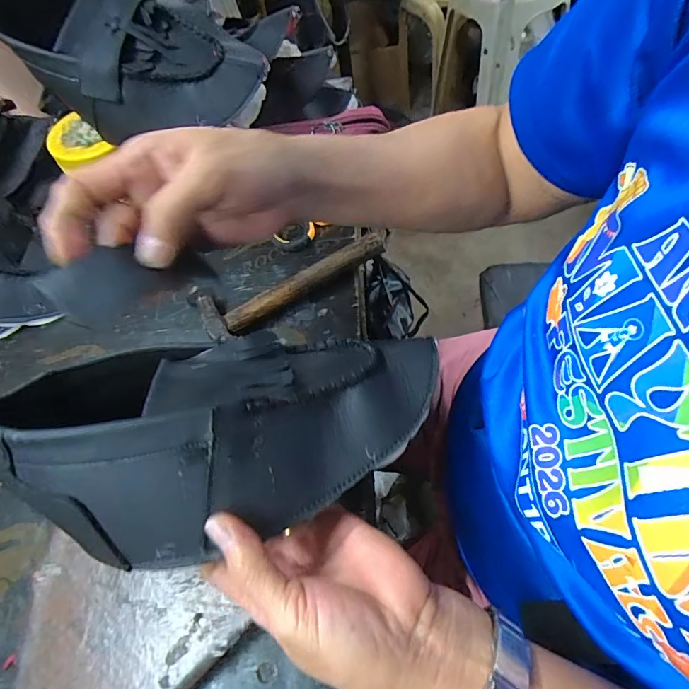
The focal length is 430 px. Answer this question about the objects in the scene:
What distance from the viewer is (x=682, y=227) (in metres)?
0.17

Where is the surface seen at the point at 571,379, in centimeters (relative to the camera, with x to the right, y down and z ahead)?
(12.1, 1.9, 23.2)

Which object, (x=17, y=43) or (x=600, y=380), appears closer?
(x=600, y=380)

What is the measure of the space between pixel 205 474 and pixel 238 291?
0.851 feet

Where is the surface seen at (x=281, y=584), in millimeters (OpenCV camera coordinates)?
(-29, 111, 200)

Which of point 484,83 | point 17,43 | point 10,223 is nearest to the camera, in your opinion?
point 17,43

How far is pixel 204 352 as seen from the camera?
29.7 cm

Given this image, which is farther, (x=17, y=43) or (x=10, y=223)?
(x=10, y=223)

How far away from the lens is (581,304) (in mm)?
228

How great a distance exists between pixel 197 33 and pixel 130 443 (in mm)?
403

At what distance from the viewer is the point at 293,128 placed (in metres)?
0.47

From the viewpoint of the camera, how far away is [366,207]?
304 mm

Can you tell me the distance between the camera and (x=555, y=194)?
1.058 ft

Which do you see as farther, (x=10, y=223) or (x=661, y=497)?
(x=10, y=223)

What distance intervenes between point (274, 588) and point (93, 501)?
0.328 feet

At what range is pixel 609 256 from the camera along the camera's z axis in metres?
0.21

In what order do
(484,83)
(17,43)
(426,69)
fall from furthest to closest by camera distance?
(426,69), (484,83), (17,43)

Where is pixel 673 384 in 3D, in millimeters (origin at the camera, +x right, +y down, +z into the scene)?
(141, 17, 187)

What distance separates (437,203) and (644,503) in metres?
0.23

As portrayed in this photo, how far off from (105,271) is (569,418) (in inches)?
9.98

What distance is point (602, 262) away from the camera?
21.5 centimetres

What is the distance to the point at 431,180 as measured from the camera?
1.029ft

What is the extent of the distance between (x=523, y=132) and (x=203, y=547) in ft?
1.05
